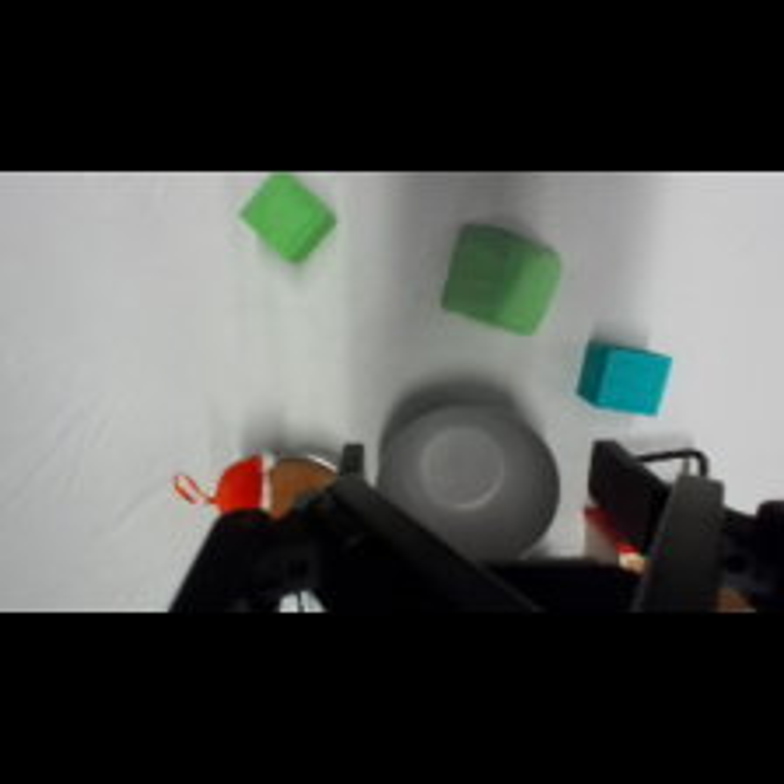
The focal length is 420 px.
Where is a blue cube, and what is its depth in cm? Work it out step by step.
Pixel: (624, 376)
Edge pixels: (617, 411), (630, 346)
Apparent size = √((630 − 617)² + (411 − 346)²) = 66 px
True size ≈ 6.0 cm
Depth = focal length × true size ÷ apparent size = 420 × 6.0 ÷ 66 = 38.2 cm
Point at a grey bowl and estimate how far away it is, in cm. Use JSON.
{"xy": [470, 477], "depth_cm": 45.2}
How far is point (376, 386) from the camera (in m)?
0.44
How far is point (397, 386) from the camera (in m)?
0.44
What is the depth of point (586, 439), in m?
0.45
